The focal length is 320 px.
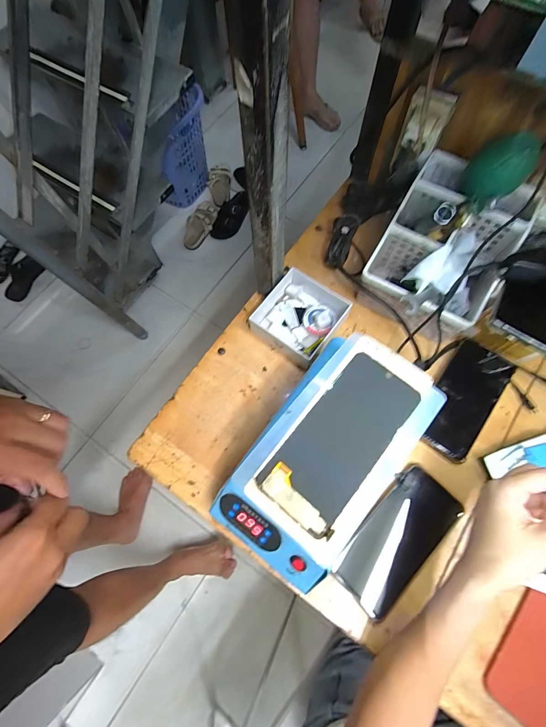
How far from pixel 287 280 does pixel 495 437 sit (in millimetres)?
343

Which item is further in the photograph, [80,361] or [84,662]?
[80,361]

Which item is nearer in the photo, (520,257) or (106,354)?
(520,257)

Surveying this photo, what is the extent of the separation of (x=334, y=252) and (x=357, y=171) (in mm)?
158

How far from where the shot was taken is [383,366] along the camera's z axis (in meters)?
0.308

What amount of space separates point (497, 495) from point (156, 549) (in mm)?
1005

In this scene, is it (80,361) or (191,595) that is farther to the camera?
(80,361)

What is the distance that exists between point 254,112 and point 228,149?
1528mm

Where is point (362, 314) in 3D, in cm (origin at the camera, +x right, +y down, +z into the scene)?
(13.4, -7.3, 47.4)

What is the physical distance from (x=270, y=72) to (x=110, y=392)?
3.940 feet

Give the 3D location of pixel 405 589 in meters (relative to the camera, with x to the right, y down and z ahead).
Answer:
(0.148, 0.254, 0.357)

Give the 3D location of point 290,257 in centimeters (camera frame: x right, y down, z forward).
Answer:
(2.8, -16.8, 50.6)

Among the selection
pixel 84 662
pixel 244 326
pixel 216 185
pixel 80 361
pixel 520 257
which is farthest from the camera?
pixel 216 185

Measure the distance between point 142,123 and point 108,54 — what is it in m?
0.239

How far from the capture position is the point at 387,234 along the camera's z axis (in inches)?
16.23

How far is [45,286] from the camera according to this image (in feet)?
4.210

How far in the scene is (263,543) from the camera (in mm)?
332

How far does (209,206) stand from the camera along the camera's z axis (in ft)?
4.444

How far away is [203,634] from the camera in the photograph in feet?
3.024

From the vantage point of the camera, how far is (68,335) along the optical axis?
49.46 inches

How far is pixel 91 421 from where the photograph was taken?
1123mm

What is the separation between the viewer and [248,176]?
0.982 feet

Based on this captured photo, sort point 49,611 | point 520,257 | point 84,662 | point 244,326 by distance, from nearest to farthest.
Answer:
point 520,257
point 244,326
point 49,611
point 84,662
